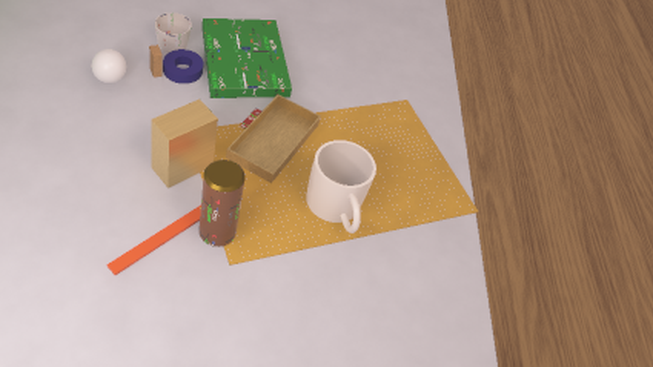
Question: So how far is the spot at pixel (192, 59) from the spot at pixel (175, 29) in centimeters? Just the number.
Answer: 9.5

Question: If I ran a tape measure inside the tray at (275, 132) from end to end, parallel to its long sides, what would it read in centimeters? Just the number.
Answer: 15.4

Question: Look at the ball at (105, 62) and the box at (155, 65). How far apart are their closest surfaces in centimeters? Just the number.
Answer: 4.3

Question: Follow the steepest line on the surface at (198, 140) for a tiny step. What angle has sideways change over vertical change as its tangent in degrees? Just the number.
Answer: 0

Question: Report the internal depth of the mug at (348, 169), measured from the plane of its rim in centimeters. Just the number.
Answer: 8.5

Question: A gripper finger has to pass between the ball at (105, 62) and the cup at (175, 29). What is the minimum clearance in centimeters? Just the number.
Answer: 8.7

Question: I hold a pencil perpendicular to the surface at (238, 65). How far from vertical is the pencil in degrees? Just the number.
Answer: 0

